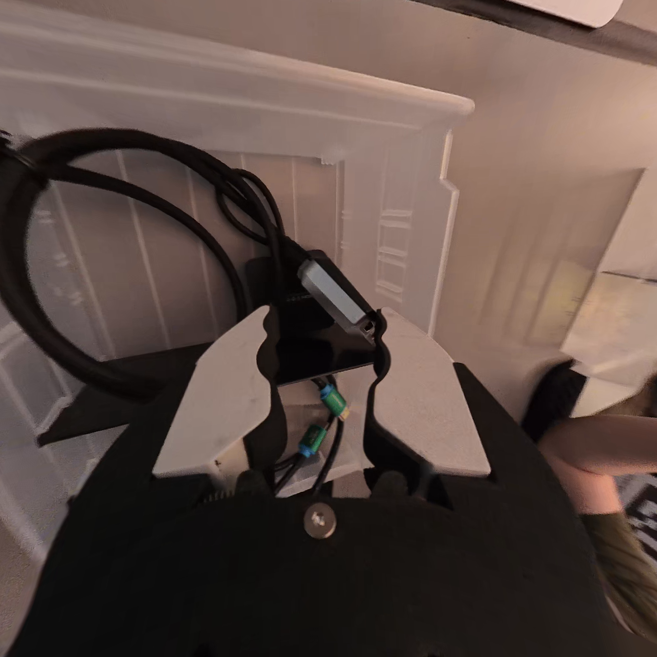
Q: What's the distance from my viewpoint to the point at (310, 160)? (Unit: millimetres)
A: 199 mm.
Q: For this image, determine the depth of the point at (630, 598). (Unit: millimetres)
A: 405 mm.
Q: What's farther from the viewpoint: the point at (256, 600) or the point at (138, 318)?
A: The point at (138, 318).
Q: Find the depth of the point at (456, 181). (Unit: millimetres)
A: 254 mm.
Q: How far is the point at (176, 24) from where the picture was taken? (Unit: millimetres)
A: 148 mm.
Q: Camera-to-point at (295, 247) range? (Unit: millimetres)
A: 202 mm.
